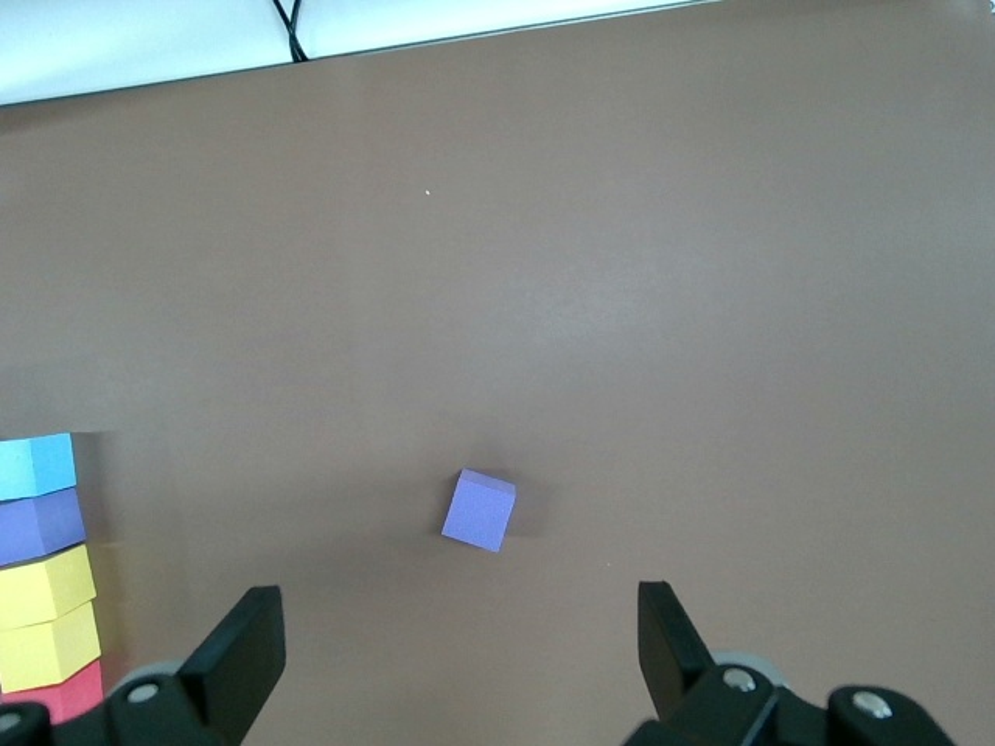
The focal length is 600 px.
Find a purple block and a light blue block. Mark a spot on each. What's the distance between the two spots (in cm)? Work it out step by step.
Purple block: pixel (482, 505), depth ~ 59.9 cm
Light blue block: pixel (36, 465), depth ~ 61.2 cm
Offset in the image plane ~ 46.0 cm
Depth offset = 61.2 - 59.9 = 1.3 cm
Straight-line distance = sqrt(offset in the image plane**2 + depth offset**2) = sqrt(46.0**2 + 1.3**2) = 46.0 cm
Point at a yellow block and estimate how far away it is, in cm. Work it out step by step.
Pixel: (42, 589)
Opposite edges: (34, 561), (52, 619)
Size in pixels = sqrt((52 - 34)**2 + (619 - 561)**2) = 61 px
Actual size ~ 6.2 cm
Distance = focal length * actual size / size in pixels = 600 * 6.2 / 61 = 61.0 cm
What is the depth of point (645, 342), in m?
0.65
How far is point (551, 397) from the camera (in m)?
0.65
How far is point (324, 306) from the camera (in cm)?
65.7
